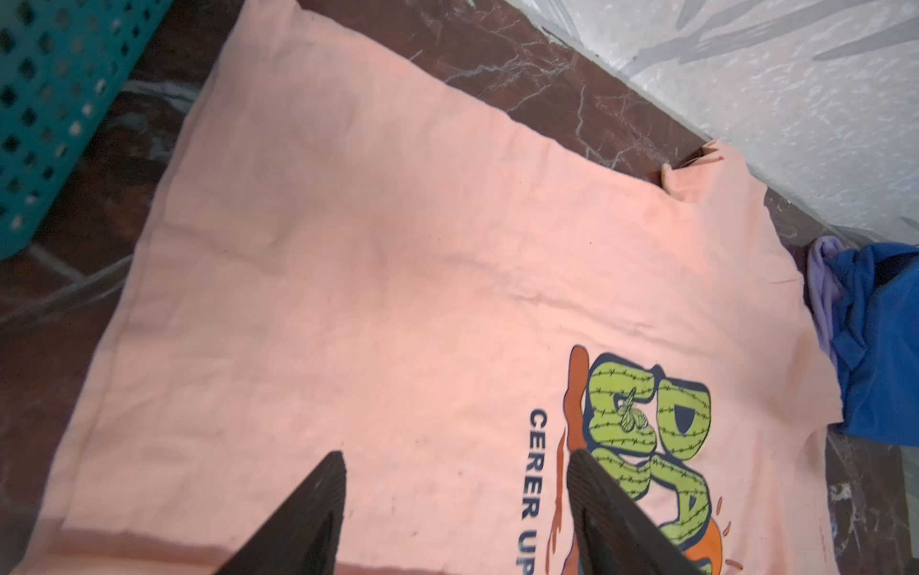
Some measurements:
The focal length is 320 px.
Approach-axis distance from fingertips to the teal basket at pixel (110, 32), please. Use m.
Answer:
0.115 m
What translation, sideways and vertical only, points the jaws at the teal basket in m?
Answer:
0.152 m to the left / 0.118 m up
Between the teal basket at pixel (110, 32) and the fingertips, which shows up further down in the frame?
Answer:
the fingertips
